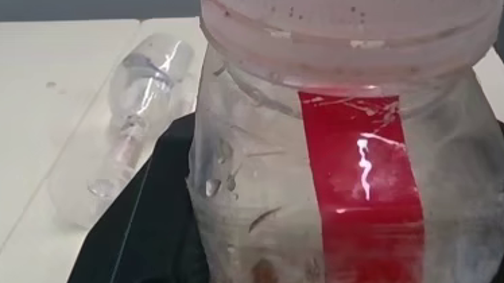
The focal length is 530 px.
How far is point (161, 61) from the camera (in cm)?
42.9
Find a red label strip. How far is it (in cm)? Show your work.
Location: (369, 205)
Opposite edges: (324, 246), (425, 236)
Size in pixels = sqrt((425 - 324)^2 + (246 - 236)^2) = 101 px
Physical size: about 1.1 cm
Distance = focal length * physical size / size in pixels = 530 * 1.1 / 101 = 5.8 cm
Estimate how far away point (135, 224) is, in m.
0.063
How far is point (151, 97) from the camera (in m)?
0.405
